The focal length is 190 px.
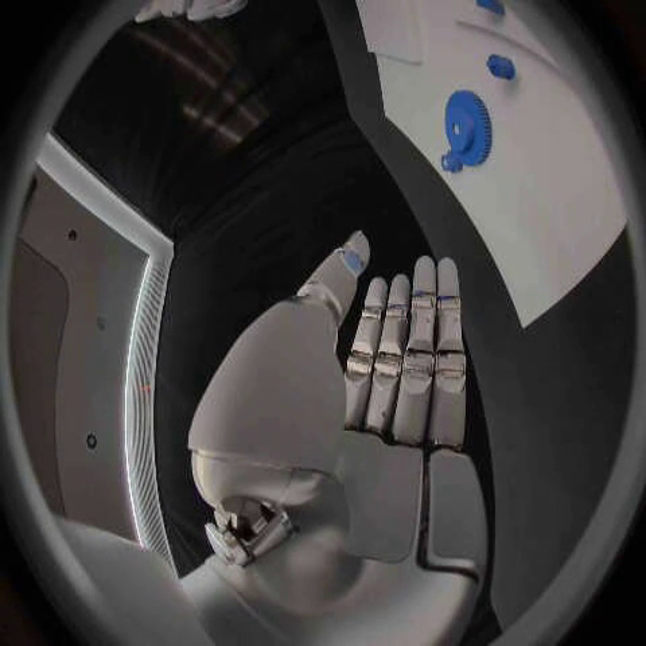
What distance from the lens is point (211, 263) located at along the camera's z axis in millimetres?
1173

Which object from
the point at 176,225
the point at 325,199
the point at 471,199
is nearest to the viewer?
the point at 471,199

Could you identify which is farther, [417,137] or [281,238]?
[281,238]

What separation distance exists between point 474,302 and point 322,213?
32.92 inches

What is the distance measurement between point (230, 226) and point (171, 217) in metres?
0.805

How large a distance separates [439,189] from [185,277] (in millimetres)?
1751

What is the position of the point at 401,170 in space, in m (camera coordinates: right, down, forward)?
(0.169, -0.270, 0.328)

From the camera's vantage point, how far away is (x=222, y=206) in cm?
128.3

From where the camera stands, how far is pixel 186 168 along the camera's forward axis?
100.4cm

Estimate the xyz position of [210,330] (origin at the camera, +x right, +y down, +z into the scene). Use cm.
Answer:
(-73.2, 3.6, 103.7)

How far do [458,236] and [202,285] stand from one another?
4.771 feet

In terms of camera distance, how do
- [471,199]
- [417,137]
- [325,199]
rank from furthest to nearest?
1. [325,199]
2. [417,137]
3. [471,199]

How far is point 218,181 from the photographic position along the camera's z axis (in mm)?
1214

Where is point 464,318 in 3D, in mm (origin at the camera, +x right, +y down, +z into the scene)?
(247, -7, 266)

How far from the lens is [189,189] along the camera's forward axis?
1148 mm

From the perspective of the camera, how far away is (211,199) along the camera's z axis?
1.323 metres

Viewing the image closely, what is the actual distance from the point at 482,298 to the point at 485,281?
23 mm

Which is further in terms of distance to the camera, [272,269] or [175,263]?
[175,263]

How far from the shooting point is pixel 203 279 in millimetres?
1170

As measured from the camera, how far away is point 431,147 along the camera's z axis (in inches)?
7.52

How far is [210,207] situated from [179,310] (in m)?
0.787

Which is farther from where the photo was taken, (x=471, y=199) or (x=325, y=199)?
(x=325, y=199)

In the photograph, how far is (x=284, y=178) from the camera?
107.3 centimetres
